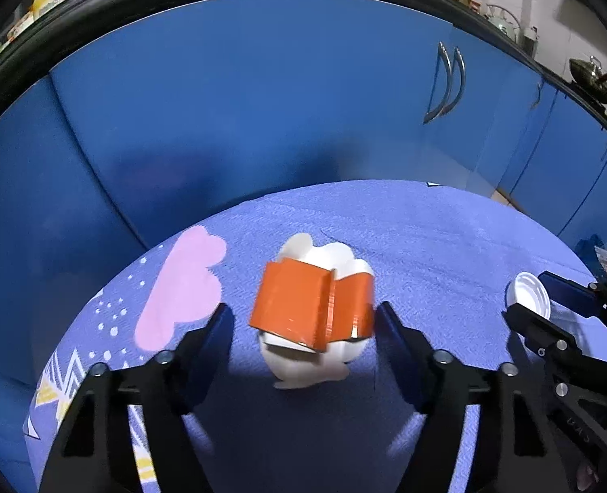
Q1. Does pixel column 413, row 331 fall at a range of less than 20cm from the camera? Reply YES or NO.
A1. YES

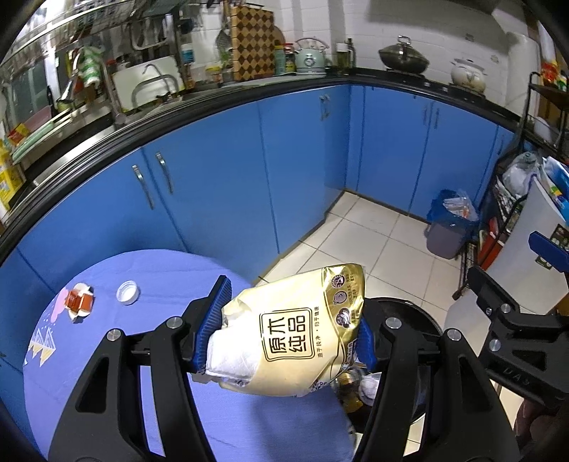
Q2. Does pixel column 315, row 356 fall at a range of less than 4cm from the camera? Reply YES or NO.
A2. NO

